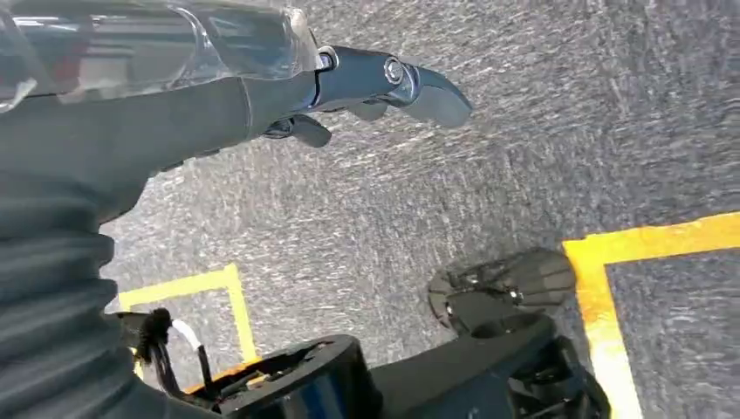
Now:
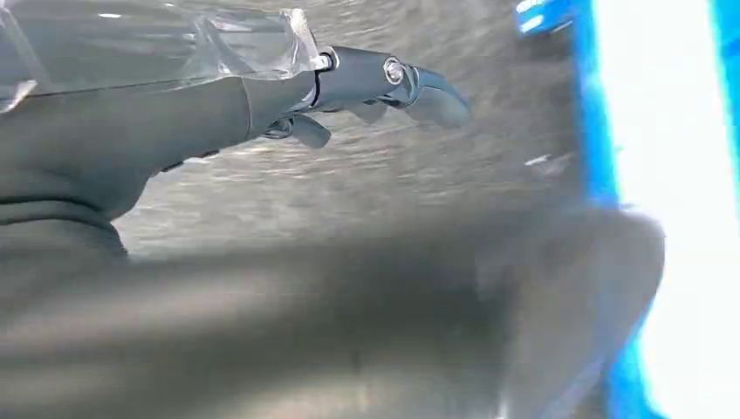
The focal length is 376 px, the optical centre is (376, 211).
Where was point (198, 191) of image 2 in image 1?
[315, 189]
